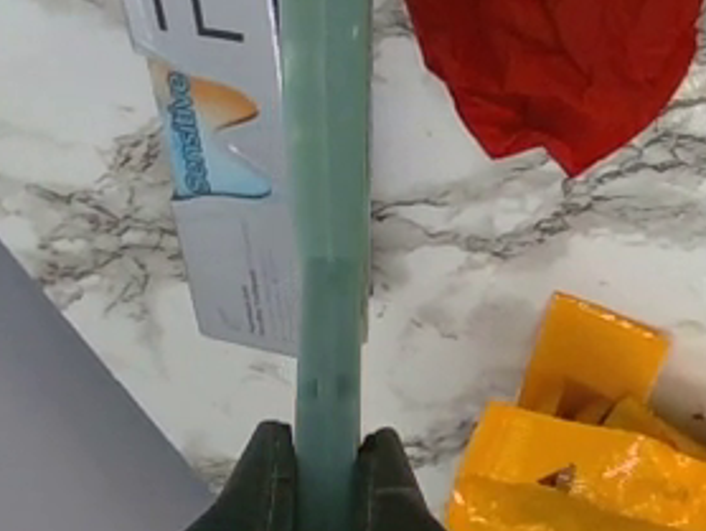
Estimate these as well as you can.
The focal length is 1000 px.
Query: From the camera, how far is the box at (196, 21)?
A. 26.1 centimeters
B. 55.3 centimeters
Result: A
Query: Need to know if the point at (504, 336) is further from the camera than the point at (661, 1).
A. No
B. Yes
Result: B
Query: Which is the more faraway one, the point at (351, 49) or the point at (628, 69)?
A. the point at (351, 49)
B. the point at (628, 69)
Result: B
